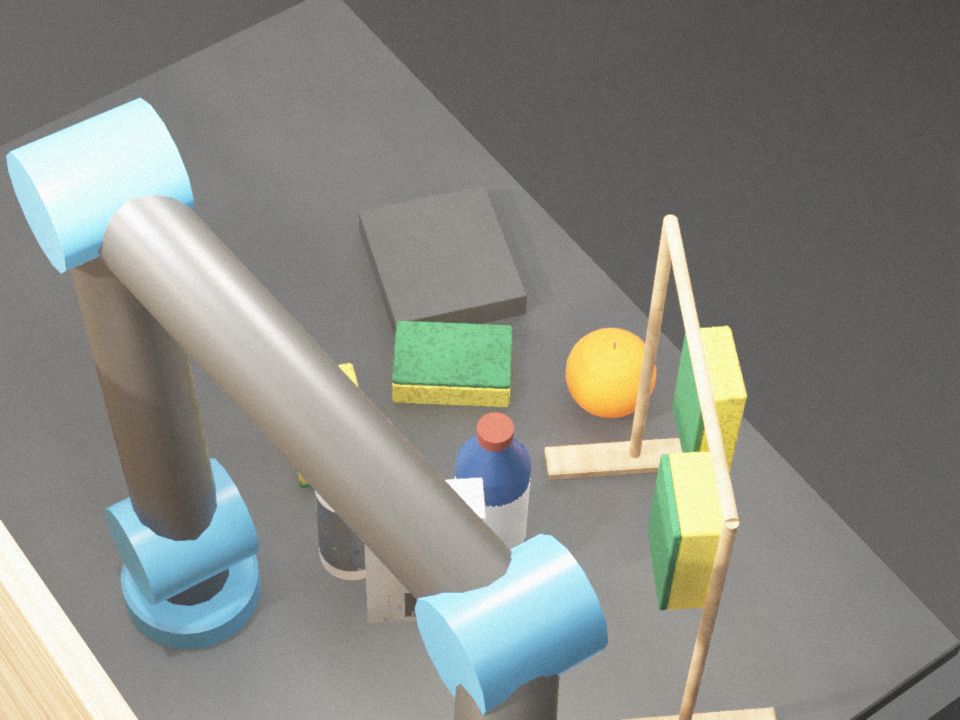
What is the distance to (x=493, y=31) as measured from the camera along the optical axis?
3256 millimetres

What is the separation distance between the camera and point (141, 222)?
1359 mm

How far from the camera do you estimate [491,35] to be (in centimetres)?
325.1

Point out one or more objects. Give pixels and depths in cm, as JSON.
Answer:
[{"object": "sponge", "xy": [452, 364], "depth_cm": 188.0}]

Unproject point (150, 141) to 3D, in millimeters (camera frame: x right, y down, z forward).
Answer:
(-220, -146, 1366)

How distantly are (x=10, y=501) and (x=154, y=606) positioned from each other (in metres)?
0.193

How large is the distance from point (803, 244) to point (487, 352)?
1.228 metres

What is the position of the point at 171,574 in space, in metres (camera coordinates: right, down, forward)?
(-0.249, 0.173, 1.651)

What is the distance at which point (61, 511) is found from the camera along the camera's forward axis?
1.818 meters

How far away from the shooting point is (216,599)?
1.730 m

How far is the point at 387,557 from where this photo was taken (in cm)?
135.2

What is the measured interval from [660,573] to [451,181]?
659 millimetres

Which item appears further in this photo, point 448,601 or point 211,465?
point 211,465

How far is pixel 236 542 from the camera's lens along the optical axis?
167.1 cm

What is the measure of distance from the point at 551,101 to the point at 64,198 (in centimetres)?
189.0

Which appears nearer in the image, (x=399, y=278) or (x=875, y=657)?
(x=875, y=657)

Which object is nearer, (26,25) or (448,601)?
(448,601)

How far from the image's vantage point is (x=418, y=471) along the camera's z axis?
4.439ft
